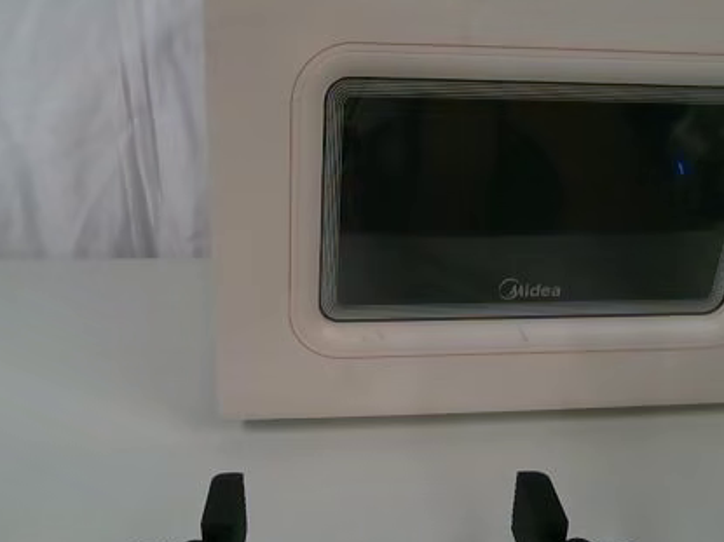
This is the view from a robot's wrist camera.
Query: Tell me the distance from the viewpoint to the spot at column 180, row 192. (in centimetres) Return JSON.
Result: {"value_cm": 65.6}
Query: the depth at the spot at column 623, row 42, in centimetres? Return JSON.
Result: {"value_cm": 31.8}
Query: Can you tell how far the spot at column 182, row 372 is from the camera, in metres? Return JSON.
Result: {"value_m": 0.443}
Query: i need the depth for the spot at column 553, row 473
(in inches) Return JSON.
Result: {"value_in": 14.3}
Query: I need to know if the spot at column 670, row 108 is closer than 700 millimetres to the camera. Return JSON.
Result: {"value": true}
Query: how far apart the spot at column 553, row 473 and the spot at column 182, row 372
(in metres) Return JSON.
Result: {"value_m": 0.233}
